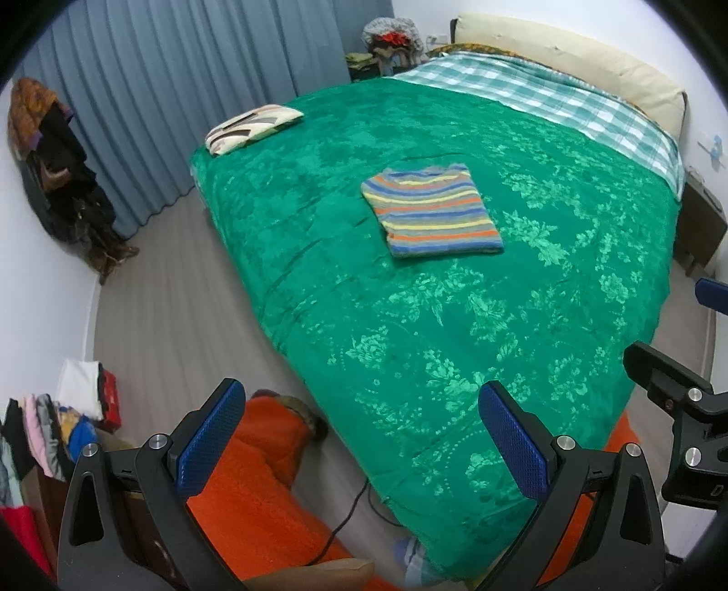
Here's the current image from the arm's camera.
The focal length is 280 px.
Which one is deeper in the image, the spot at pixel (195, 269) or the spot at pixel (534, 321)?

The spot at pixel (195, 269)

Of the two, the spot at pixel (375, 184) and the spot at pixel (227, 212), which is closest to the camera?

The spot at pixel (375, 184)

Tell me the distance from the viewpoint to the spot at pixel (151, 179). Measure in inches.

Roughly 64.5 inches

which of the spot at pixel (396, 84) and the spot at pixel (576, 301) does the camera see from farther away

The spot at pixel (396, 84)

